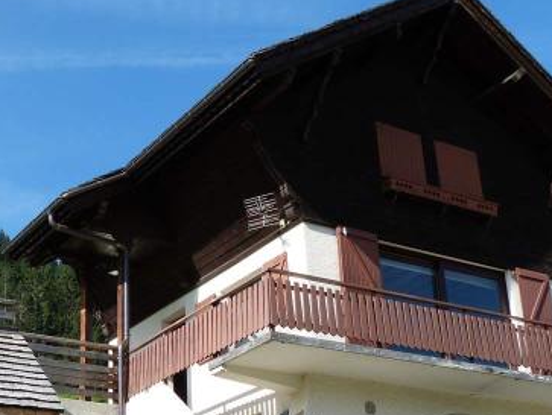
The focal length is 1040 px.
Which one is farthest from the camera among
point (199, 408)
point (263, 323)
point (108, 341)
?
point (108, 341)

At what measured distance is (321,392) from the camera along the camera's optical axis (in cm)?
1494

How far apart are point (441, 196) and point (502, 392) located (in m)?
3.55

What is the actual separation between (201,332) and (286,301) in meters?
1.78

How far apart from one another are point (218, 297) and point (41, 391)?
15.5 feet

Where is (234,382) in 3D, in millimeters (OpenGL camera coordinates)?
(-644, -2748, -16179)

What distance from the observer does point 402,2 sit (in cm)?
1826

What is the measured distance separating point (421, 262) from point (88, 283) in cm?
703

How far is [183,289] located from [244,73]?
183 inches

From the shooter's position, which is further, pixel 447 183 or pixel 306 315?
pixel 447 183

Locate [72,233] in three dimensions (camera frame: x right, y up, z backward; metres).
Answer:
(-3.55, -0.45, -17.95)

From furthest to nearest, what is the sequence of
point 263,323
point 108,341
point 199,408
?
point 108,341, point 199,408, point 263,323

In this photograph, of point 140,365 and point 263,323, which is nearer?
point 263,323

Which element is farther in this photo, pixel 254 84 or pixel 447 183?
pixel 447 183

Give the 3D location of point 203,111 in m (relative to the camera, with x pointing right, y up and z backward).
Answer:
(-1.17, 1.52, -16.68)

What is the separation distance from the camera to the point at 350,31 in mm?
17283

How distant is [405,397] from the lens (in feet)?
52.3

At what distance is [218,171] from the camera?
17890 mm

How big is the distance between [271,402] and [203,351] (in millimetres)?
1262

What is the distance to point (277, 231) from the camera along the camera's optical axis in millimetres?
16695

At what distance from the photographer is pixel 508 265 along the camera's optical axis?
19193mm

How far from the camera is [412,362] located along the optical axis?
15072mm

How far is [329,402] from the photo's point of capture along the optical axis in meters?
15.0
